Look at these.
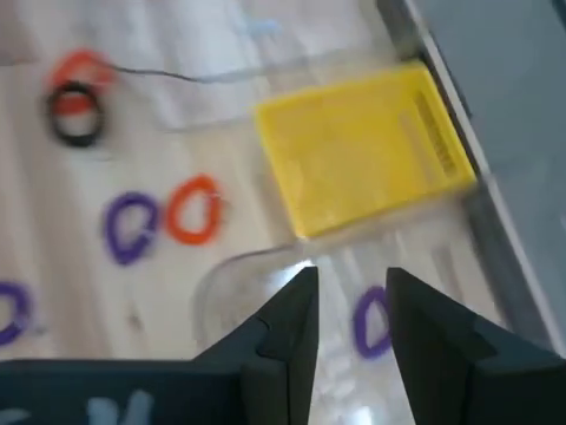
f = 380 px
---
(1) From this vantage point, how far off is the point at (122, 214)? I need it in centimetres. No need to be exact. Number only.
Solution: 32
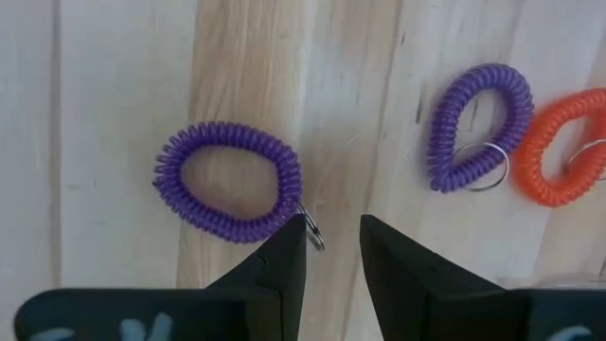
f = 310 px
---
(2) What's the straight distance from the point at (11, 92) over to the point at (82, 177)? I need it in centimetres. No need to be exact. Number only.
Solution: 4
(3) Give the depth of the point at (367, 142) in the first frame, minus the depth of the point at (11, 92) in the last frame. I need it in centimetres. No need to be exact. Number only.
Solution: 24
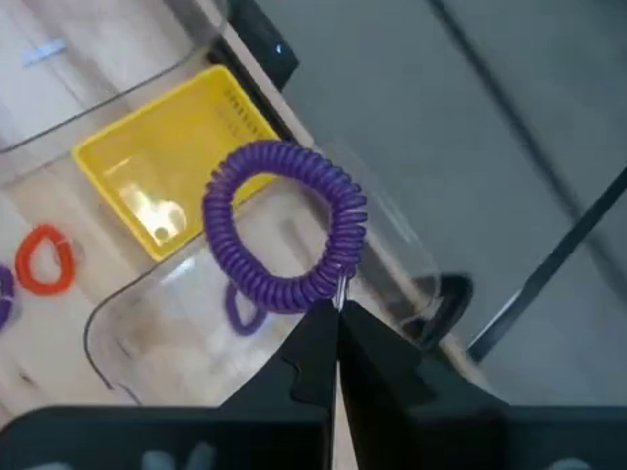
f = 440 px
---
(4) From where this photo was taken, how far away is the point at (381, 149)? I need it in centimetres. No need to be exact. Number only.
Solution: 156
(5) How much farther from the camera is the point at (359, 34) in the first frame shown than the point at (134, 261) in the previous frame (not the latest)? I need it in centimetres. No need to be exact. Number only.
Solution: 25
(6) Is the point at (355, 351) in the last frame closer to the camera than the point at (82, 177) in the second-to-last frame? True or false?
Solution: True
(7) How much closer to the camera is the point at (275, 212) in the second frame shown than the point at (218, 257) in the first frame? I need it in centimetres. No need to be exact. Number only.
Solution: 19
